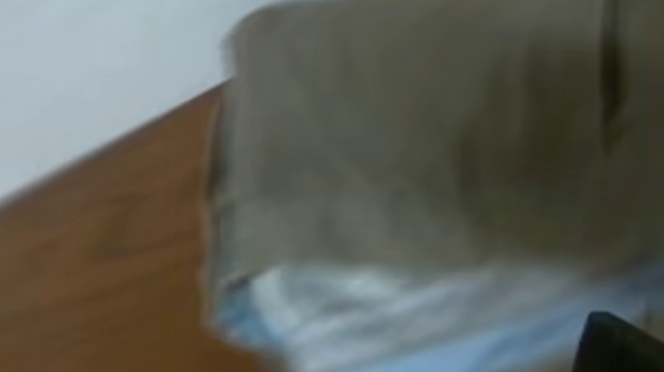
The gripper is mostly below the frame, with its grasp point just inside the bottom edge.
* **the shorts at (488,121) left-right offset relative to the gripper (inches; positive means right):** 3.9
* **range to the light blue garment at (505,335) from gripper tips (inches):** 6.8
* **the shorts at (488,121) forward distance from tips along the tool axis (inches):** 7.6
